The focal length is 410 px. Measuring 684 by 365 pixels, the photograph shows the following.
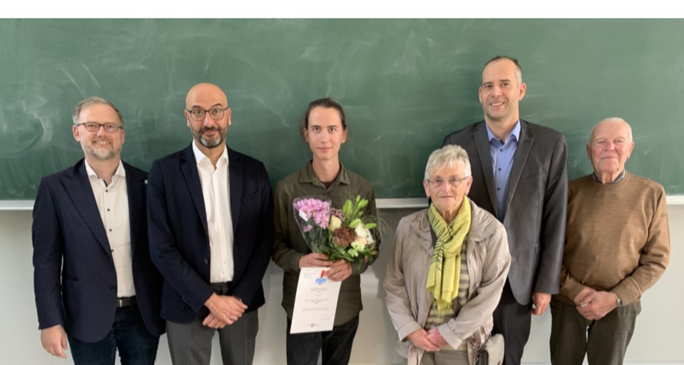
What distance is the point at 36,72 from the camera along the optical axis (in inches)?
98.8

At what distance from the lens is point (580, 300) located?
2.33 m

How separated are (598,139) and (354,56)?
5.00ft

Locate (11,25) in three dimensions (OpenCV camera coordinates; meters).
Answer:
(-2.01, -0.96, 2.47)

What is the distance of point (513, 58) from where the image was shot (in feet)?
8.29

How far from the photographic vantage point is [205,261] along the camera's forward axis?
2.12 metres

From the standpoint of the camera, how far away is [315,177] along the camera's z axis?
2.26m

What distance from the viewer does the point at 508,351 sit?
232 centimetres

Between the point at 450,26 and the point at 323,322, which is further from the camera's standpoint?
the point at 450,26

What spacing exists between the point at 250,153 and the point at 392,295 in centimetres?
127

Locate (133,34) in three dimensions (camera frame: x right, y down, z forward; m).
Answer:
(-1.28, -0.91, 2.51)

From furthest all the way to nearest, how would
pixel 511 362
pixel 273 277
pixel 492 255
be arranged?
pixel 273 277
pixel 511 362
pixel 492 255

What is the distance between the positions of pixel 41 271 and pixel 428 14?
263 cm

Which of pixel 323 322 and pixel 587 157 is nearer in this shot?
pixel 323 322

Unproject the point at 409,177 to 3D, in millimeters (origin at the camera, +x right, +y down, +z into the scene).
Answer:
(447, -34, 2697)

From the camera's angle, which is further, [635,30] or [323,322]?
[635,30]

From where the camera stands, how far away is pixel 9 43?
2.49 meters

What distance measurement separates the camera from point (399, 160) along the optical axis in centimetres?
268

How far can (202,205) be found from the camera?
2104 millimetres

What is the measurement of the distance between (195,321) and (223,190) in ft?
2.35

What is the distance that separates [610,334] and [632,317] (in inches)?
6.6

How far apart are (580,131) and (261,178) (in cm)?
210

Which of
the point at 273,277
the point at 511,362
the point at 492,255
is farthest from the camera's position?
the point at 273,277
